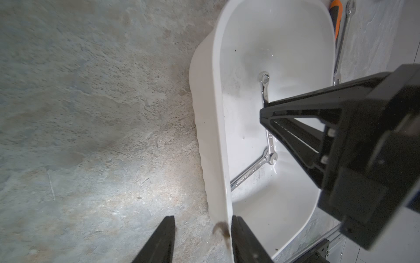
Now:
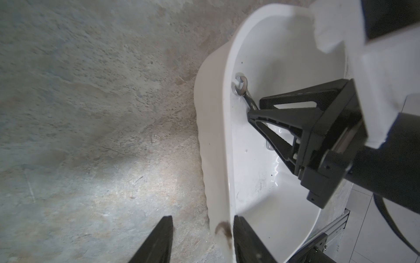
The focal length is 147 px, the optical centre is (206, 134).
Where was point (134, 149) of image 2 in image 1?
[142, 153]
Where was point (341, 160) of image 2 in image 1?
moved
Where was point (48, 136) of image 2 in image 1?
[68, 141]
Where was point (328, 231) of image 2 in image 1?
[330, 237]
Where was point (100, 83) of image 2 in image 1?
[114, 95]
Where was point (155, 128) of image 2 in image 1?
[161, 134]
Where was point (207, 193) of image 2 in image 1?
[208, 194]
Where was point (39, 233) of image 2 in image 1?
[57, 228]
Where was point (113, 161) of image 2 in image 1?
[123, 164]
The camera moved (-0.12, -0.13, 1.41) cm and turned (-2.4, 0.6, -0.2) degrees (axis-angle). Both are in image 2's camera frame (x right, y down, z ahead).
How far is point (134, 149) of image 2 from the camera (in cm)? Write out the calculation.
Same point in image 1: (142, 153)
Lens distortion: small
Without the rotation = (142, 153) rotated by (2.4, -0.6, 0.2) degrees = (140, 147)
Parallax in x = 140 - 134 = 6 px, too small to triangulate
Estimated depth ≈ 12.7 cm
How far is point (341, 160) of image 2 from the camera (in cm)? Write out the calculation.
Same point in image 1: it moved, so can't triangulate
Estimated depth ≈ 10.0 cm
